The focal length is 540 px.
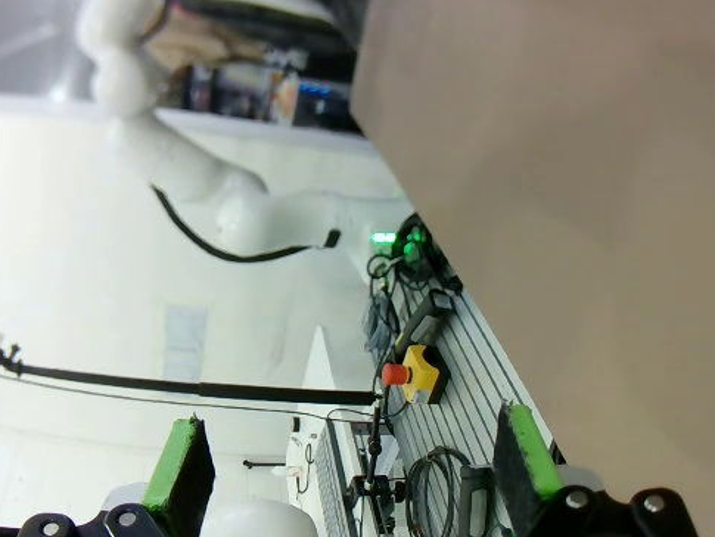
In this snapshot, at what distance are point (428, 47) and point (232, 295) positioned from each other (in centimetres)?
158.0

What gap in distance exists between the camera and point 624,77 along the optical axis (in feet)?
1.109

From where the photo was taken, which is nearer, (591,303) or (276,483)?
(591,303)

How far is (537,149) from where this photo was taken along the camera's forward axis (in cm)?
44.8

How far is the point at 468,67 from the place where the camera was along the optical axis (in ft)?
1.951

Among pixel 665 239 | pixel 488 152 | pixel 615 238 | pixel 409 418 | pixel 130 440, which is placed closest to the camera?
pixel 665 239

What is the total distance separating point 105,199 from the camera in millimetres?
1790

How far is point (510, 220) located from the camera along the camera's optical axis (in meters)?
0.484

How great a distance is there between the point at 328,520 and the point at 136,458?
5.232ft

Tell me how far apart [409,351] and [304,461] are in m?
0.791

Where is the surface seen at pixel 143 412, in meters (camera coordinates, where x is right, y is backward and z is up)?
(-1.013, -2.358, -0.690)

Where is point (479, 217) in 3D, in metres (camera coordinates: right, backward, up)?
(0.127, -0.545, 0.052)

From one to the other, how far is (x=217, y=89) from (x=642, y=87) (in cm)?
179.4

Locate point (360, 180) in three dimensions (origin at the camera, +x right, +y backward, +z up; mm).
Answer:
(13, -2120, 350)

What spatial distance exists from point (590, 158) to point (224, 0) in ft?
5.647

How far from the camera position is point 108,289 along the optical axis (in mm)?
1981

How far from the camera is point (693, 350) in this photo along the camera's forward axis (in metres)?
0.267

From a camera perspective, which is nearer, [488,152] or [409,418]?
[488,152]

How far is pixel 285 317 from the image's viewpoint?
2236 millimetres

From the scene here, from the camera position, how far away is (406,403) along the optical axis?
1003 mm

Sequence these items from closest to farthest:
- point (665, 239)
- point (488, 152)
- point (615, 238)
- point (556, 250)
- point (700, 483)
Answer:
point (700, 483)
point (665, 239)
point (615, 238)
point (556, 250)
point (488, 152)

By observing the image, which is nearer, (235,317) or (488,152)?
(488,152)

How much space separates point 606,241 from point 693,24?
0.532ft
